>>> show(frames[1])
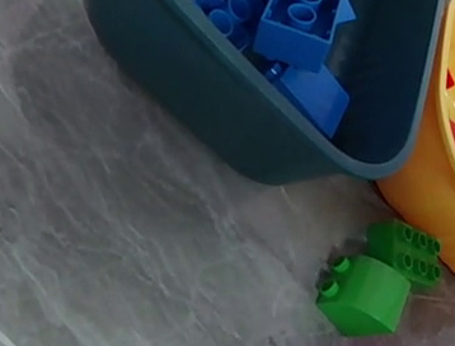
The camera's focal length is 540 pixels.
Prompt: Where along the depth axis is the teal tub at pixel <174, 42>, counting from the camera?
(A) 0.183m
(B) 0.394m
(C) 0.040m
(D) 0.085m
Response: A

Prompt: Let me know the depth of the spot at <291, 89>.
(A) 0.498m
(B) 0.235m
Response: B

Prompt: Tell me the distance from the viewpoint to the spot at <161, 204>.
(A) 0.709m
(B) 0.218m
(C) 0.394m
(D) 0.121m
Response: B

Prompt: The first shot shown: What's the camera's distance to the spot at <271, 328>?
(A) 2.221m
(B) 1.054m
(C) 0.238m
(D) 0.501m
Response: C

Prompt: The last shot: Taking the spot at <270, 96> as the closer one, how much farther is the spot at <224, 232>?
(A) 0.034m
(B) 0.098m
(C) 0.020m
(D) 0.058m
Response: D

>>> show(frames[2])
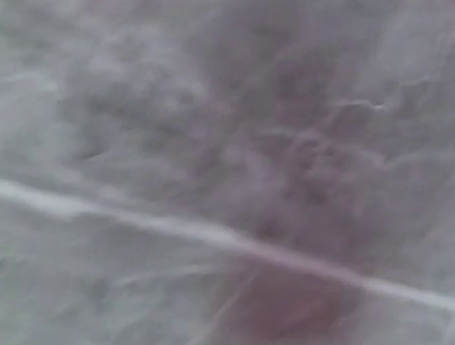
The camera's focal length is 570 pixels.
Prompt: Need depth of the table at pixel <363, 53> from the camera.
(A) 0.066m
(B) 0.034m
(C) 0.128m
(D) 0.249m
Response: C

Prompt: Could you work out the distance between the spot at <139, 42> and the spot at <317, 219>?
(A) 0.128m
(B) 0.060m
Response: B

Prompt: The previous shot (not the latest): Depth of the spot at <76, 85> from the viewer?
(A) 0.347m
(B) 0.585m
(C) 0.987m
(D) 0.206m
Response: D

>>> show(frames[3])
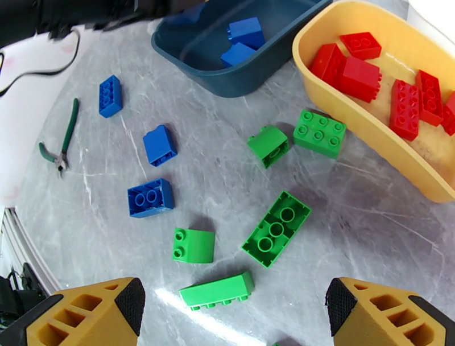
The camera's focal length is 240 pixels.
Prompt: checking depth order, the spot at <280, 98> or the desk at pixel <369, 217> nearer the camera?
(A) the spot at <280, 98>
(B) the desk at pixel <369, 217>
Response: B

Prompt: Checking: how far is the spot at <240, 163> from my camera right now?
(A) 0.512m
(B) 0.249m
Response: B

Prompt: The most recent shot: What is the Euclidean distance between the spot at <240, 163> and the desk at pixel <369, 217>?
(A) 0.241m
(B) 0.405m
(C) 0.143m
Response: C

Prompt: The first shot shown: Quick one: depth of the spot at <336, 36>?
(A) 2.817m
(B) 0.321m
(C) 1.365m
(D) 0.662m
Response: B

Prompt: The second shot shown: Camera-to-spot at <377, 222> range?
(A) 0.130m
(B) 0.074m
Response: A

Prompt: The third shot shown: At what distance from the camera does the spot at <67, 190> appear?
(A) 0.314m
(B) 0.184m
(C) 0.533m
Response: A

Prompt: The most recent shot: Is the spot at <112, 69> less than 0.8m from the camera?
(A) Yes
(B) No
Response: A

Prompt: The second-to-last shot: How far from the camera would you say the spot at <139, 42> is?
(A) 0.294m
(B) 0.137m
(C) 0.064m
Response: B

